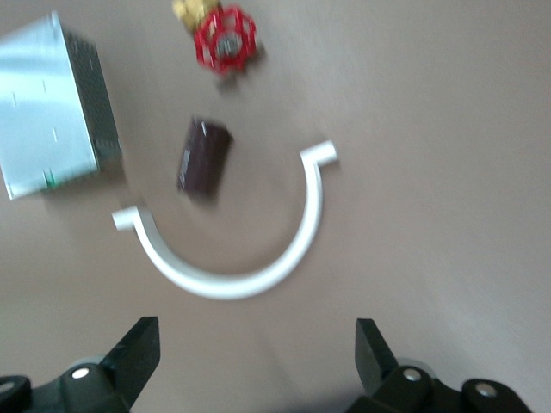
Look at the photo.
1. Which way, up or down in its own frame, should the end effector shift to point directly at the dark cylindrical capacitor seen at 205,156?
up
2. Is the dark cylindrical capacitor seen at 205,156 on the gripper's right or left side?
left
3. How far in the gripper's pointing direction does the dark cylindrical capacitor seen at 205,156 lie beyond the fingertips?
approx. 11.3cm
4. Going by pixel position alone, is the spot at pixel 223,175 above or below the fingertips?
above
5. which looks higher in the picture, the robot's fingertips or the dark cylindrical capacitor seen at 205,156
the dark cylindrical capacitor seen at 205,156
